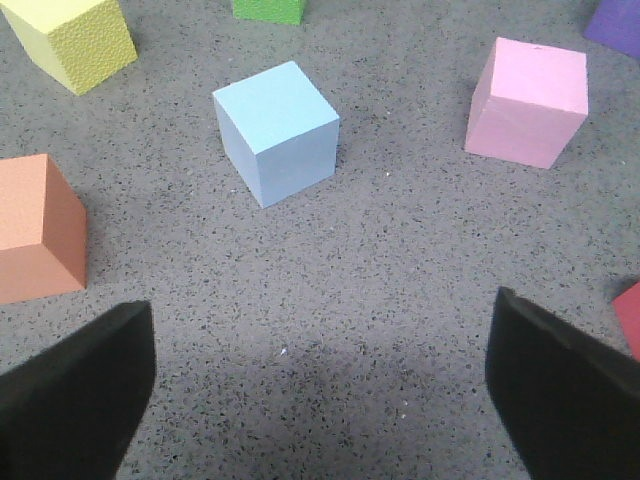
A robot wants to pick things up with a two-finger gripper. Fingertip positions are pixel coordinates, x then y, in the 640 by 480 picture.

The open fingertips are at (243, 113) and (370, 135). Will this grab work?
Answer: No

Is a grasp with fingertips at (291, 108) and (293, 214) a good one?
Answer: No

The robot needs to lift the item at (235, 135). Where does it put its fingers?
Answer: [[212, 127], [342, 146]]

